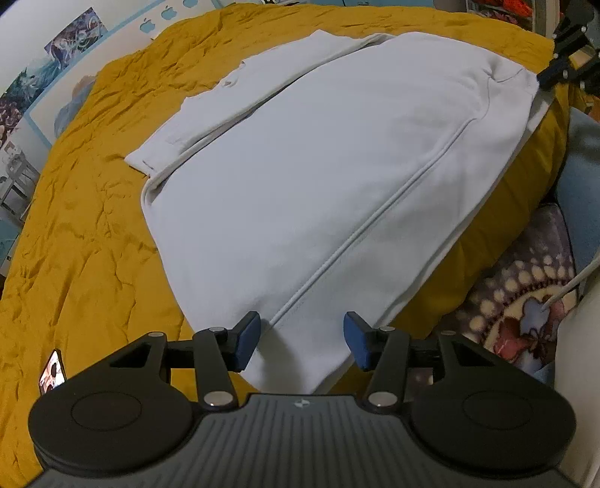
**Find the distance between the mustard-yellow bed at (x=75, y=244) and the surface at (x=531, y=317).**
64.6cm.

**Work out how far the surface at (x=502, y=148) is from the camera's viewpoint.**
17.3cm.

